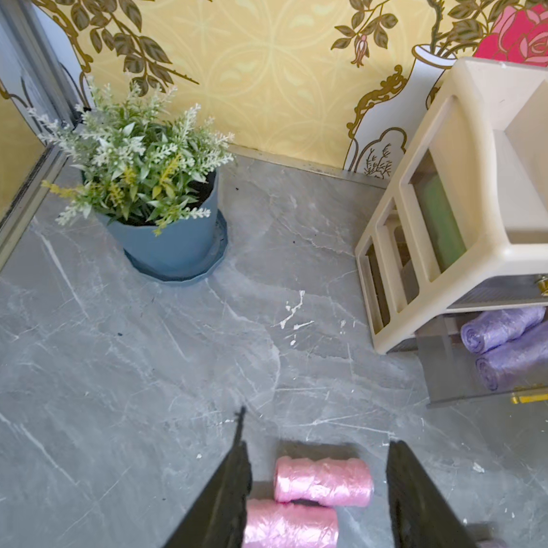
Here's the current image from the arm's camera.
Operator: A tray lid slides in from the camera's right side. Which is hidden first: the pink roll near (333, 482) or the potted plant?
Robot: the pink roll
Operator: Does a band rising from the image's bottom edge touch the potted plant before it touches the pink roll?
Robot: no
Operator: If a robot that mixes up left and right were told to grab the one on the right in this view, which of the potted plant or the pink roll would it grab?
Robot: the potted plant
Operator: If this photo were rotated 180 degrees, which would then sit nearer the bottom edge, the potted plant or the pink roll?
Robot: the potted plant
